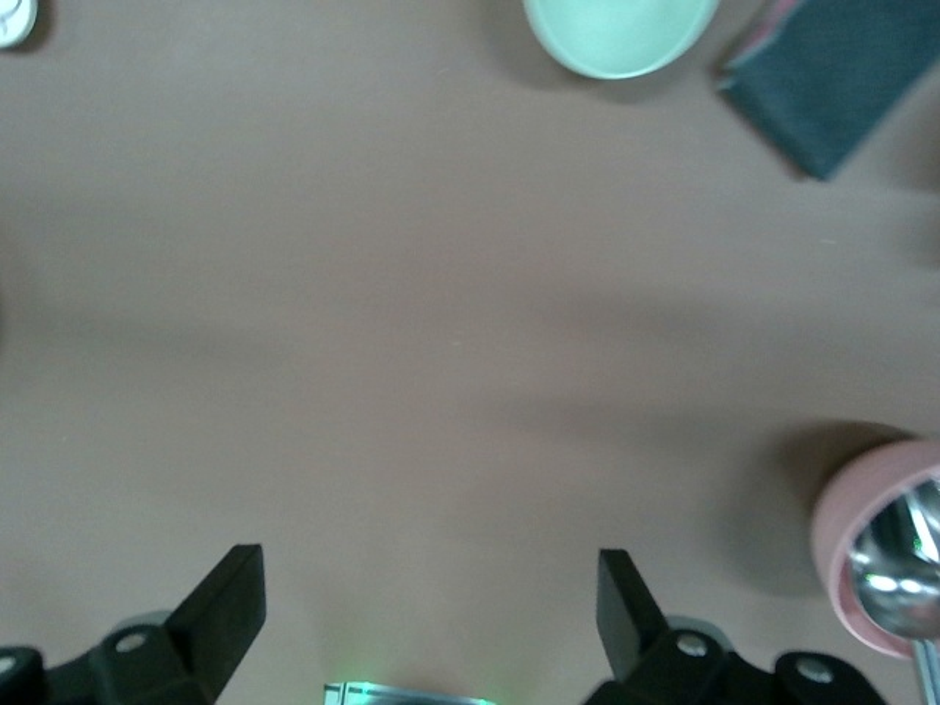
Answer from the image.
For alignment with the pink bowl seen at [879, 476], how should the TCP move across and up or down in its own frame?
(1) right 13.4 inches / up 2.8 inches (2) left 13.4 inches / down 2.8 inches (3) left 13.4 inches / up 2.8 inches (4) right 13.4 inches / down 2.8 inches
(4) right 13.4 inches / down 2.8 inches
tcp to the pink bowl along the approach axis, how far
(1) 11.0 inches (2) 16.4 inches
(1) 11.0 inches
